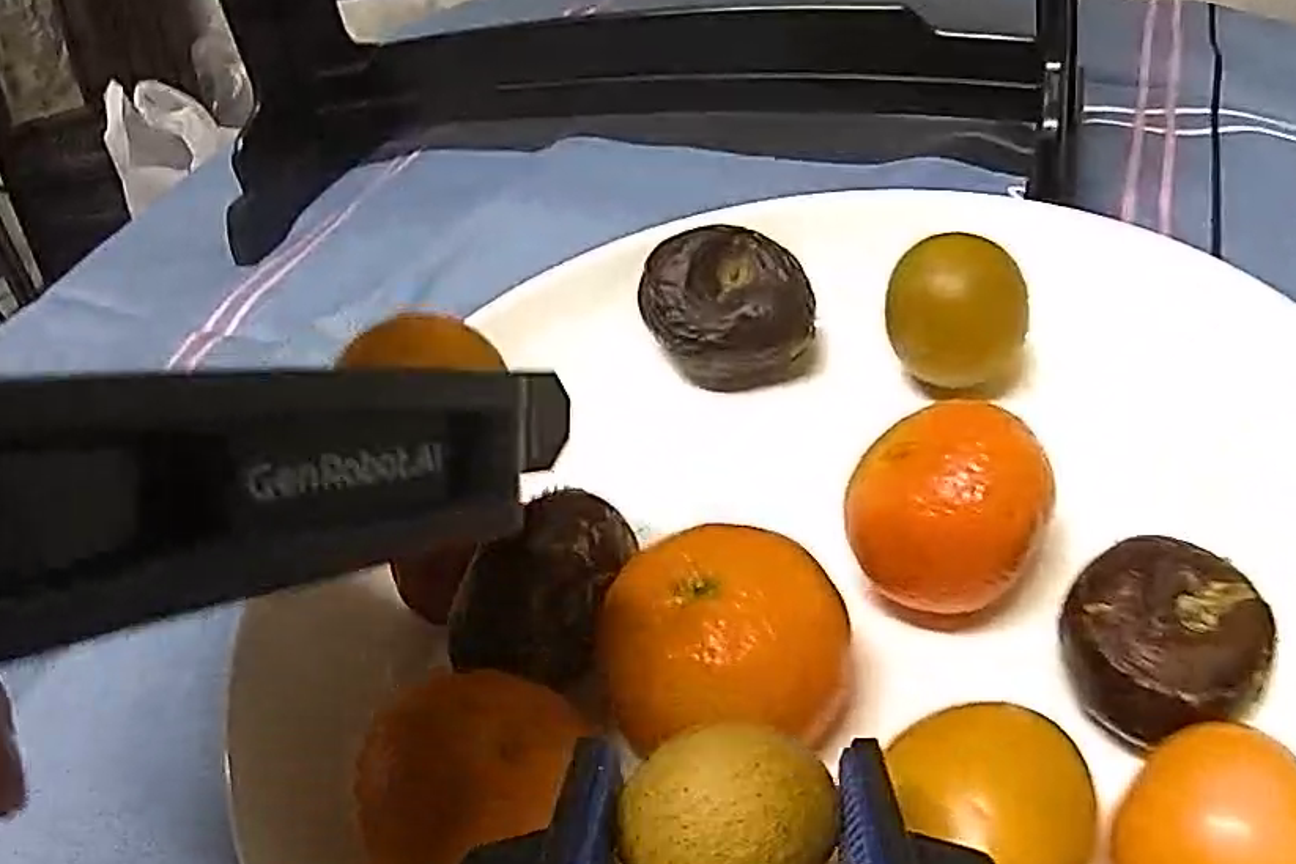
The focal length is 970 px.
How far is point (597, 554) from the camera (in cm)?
17.2
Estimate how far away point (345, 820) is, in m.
0.164
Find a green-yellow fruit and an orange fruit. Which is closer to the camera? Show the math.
Green-yellow fruit: pixel (728, 817), depth ≈ 10.6 cm
Orange fruit: pixel (720, 627), depth ≈ 15.6 cm
Depths: 10.6 < 15.6
Closer: green-yellow fruit
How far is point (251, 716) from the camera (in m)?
0.167
